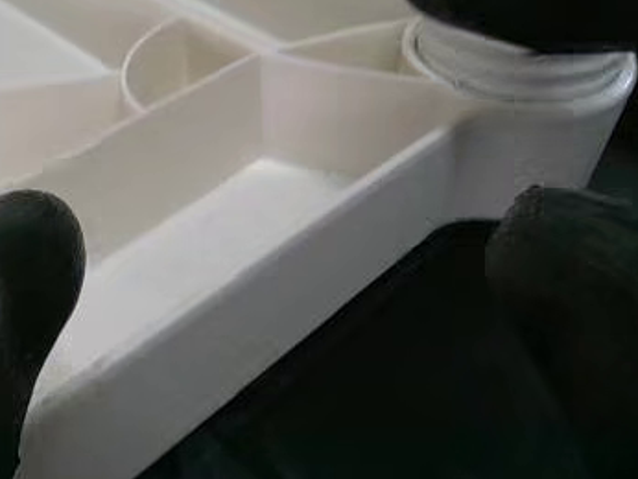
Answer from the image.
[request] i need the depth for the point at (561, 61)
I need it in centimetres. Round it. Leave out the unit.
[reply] 16
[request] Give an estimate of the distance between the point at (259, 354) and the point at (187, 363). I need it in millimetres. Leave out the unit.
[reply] 23
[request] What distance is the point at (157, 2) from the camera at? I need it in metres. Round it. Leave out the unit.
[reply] 0.20
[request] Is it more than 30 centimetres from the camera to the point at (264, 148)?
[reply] Nope
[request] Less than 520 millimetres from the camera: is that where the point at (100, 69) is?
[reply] Yep
